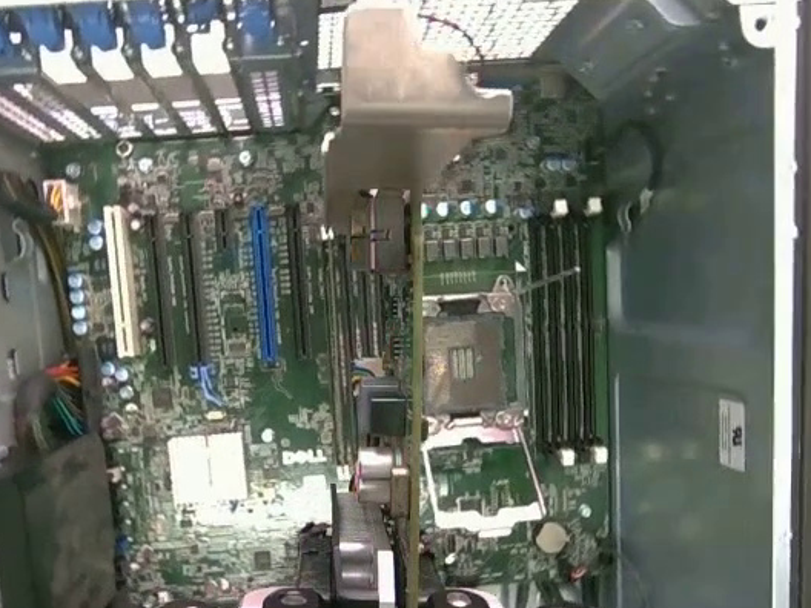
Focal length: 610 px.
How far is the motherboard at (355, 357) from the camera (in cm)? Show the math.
Actual size ~ 30.5 cm
Opposite edges: (103, 392), (604, 323)
Size in pixels = sqrt((604 - 103)**2 + (392 - 323)**2) = 506 px
Depth = focal length * actual size / size in pixels = 610 * 30.5 / 506 = 36.8 cm
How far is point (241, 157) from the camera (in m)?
0.352
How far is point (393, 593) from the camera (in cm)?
11.3
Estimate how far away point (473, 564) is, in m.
0.380
